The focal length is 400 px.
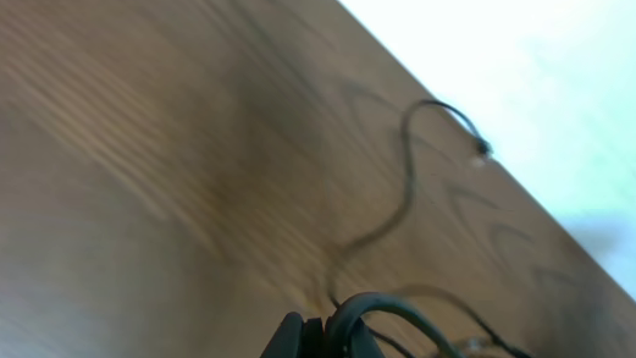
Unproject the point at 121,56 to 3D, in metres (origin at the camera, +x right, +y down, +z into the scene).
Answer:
(-0.184, -0.114, 0.375)

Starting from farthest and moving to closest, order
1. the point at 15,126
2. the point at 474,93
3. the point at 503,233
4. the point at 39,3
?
the point at 503,233, the point at 474,93, the point at 39,3, the point at 15,126

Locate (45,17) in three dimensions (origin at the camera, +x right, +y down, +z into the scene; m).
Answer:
(-0.239, -0.141, 0.353)

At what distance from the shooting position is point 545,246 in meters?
0.60

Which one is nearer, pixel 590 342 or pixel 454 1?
pixel 454 1

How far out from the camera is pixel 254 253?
38.9cm

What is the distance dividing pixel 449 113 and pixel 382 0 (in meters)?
0.18

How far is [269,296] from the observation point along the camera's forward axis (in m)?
0.39

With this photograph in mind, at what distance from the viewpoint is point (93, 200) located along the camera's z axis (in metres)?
0.34

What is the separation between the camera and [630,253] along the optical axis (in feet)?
1.98

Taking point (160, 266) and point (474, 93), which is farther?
point (474, 93)

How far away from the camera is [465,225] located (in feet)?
1.75

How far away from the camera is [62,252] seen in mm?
317

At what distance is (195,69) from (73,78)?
0.11 metres

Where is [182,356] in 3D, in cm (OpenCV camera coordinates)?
(-11.8, 15.4, 33.8)

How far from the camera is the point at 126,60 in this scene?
37.7 centimetres

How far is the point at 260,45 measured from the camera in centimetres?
44.9

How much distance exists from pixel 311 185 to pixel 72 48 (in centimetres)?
25.8

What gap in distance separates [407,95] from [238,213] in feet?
0.94

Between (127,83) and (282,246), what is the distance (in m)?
0.21

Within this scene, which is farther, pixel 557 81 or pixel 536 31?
pixel 557 81

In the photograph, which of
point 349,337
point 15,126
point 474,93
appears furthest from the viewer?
point 474,93
